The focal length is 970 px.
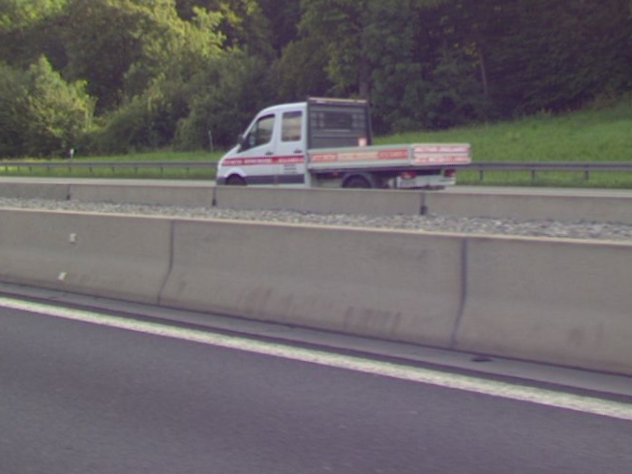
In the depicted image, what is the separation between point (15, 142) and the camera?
72340mm

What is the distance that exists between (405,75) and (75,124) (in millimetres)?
27848

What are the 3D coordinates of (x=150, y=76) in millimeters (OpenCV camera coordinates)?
(-12982, -12272, 75264)

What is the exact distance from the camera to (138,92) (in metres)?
76.6

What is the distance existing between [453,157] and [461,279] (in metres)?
10.7

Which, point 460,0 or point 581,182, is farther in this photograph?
point 460,0

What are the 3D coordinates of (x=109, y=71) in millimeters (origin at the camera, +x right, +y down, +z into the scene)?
(-16788, -13249, 78332)

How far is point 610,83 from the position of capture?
2012 inches

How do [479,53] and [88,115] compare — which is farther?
[88,115]

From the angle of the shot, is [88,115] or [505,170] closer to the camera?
[505,170]

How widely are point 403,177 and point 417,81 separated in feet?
117

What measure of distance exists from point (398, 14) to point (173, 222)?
4299cm

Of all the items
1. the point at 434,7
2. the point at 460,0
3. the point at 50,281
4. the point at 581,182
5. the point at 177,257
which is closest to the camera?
the point at 177,257

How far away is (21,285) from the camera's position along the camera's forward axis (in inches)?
445

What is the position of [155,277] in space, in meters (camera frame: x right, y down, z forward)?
(-1.59, 0.38, 9.75)

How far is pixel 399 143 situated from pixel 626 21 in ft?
110

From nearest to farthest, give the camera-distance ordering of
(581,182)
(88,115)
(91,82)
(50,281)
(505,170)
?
(50,281)
(505,170)
(581,182)
(88,115)
(91,82)

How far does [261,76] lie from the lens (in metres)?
63.2

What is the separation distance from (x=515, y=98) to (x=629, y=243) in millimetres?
50300

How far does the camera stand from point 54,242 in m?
11.1

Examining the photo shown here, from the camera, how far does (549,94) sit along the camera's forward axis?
53.1 metres

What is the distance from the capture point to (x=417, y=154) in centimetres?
1838

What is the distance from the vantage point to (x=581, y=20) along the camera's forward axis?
53.9 m
